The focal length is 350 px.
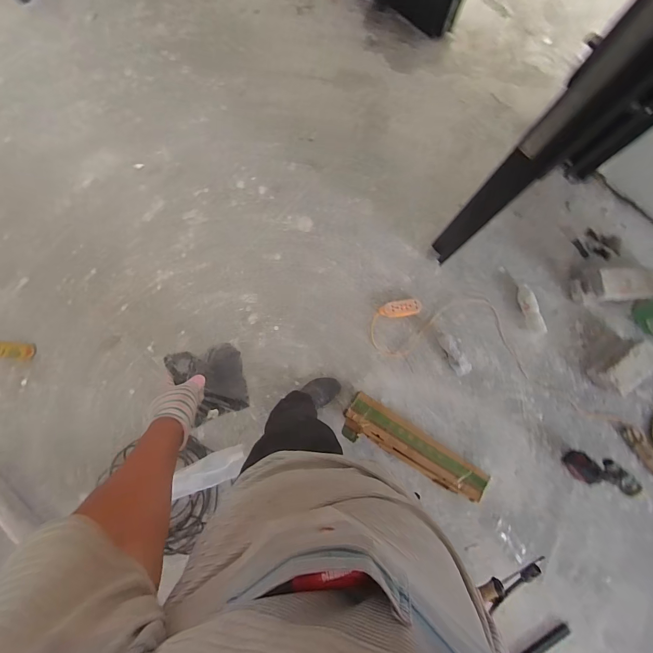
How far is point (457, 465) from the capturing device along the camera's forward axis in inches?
51.18

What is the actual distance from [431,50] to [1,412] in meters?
2.453

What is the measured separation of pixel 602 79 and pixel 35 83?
2.199 meters

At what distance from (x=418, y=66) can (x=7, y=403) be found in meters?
2.302

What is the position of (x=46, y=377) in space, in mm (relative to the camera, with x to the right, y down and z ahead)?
(-1136, 208, 1408)

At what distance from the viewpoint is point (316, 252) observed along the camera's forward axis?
152.8 centimetres

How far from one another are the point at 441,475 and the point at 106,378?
139.5 cm

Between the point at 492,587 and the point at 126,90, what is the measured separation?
2227 mm

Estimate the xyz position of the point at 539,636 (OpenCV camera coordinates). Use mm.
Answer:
(807, 1176, 1316)

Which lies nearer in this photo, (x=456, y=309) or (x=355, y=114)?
(x=456, y=309)

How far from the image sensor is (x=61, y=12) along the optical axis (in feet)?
5.411

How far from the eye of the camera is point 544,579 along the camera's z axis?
4.533 ft

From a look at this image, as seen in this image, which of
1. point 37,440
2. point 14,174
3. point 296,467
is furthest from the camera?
point 14,174

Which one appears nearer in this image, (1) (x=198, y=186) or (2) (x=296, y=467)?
(2) (x=296, y=467)

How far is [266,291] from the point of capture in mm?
1490

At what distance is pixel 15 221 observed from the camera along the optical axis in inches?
60.10

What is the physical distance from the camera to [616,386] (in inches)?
56.94

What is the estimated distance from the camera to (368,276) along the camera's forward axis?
1487 millimetres

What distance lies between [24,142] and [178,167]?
0.698 meters

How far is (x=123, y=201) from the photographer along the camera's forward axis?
153.4cm

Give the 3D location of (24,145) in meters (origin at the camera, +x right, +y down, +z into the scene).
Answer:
(-1.348, -0.809, 1.550)

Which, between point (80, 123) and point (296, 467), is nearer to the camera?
point (296, 467)

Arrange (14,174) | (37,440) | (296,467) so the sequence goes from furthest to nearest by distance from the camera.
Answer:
(14,174), (37,440), (296,467)
